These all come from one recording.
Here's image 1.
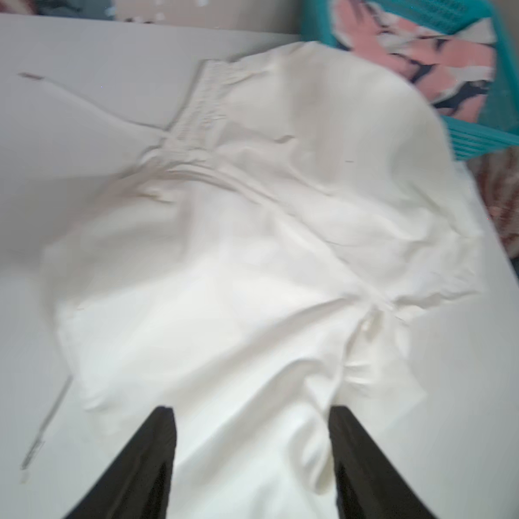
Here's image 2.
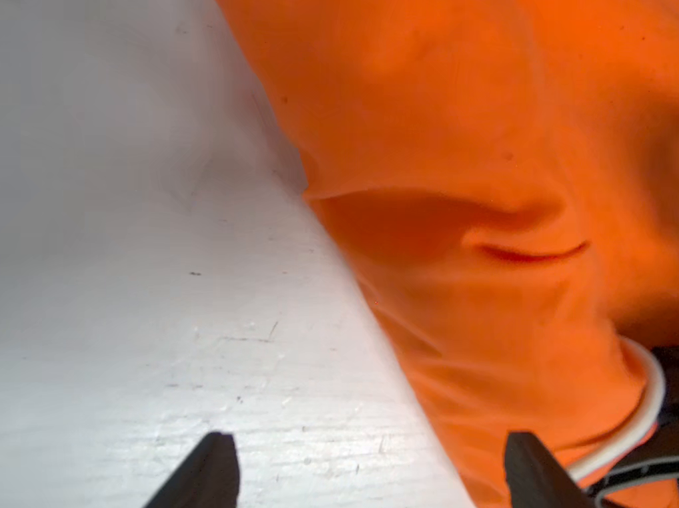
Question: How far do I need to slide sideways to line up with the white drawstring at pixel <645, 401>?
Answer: right 0.092 metres

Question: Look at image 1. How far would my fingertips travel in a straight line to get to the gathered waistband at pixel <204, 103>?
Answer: 0.356 metres

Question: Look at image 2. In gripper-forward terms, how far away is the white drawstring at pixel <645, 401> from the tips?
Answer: 0.046 metres

